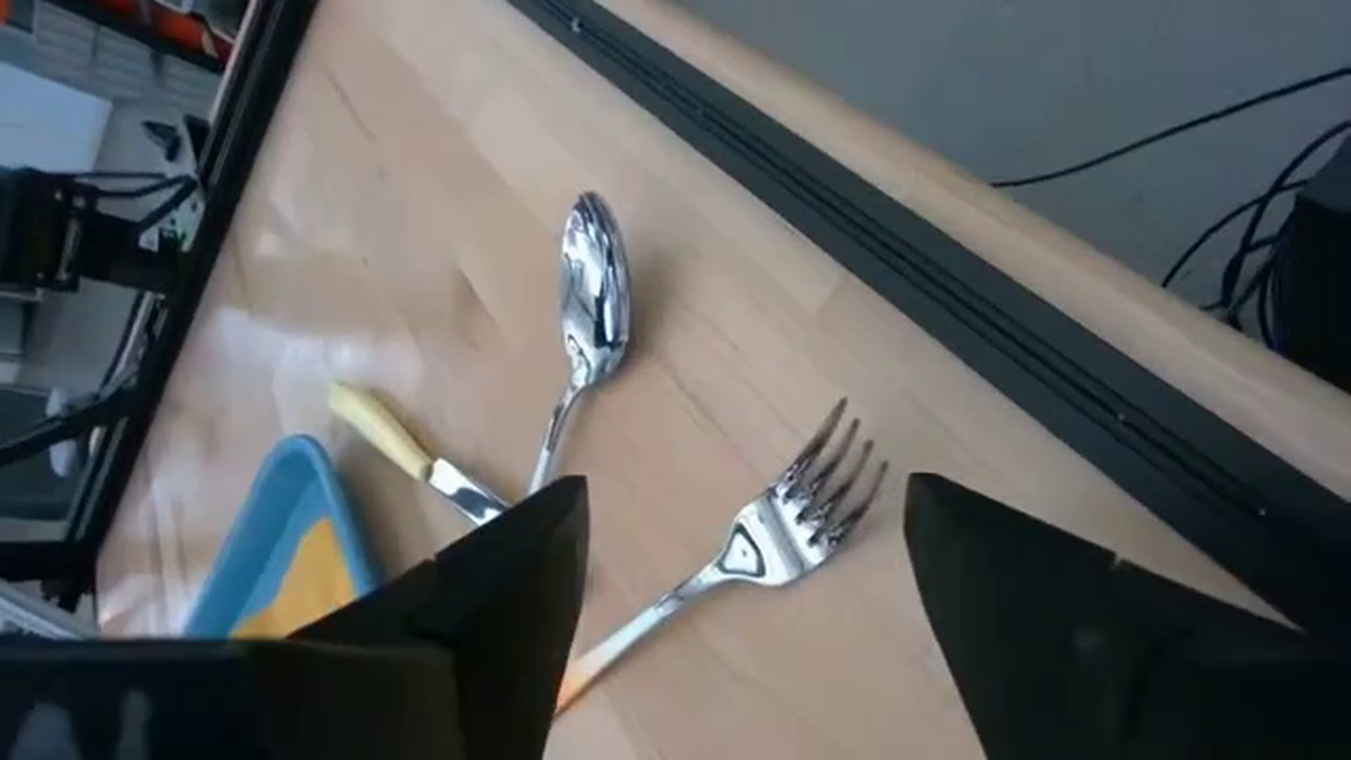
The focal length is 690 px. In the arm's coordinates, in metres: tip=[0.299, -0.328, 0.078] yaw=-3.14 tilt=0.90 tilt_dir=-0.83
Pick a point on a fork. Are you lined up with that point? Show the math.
Fork: pixel (786, 520)
Where the gripper would land if it went straight down: (930, 522)
Error right in the picture: about -0.038 m
Error up in the picture: about 0.002 m
Picture right, in the arm's axes = (cos(yaw), sin(yaw)) = (cos(-3.14), sin(-3.14)) = (-1.000, -0.002)
Picture up, in the arm's axes = (-sin(yaw), cos(yaw)) = (0.002, -1.000)
Move = error right * picture right + error up * picture up = -0.038 * (-1.000, -0.002) + 0.002 * (0.002, -1.000) = (0.038, -0.002) m
Goal = tip + move = (0.299, -0.328) + (0.038, -0.002) = (0.337, -0.330) m
Length of the move = sqrt(0.038^2 + (-0.002)^2) = 0.038 m
Lined up (within 0.02 m)? 0.038 >= 0.02, so no
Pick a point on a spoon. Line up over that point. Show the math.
Spoon: pixel (594, 298)
Where the gripper would land if it went straight down: (930, 522)
Error right in the picture: about -0.100 m
Error up in the picture: about 0.078 m
Picture right, in the arm's axes = (cos(yaw), sin(yaw)) = (cos(-3.14), sin(-3.14)) = (-1.000, -0.002)
Picture up, in the arm's axes = (-sin(yaw), cos(yaw)) = (0.002, -1.000)
Move = error right * picture right + error up * picture up = -0.100 * (-1.000, -0.002) + 0.078 * (0.002, -1.000) = (0.100, -0.078) m
Goal = tip + move = (0.299, -0.328) + (0.100, -0.078) = (0.399, -0.406) m
Length of the move = sqrt(0.100^2 + (-0.078)^2) = 0.127 m
Lined up before the move (within 0.02 m)? 0.127 >= 0.02, so no
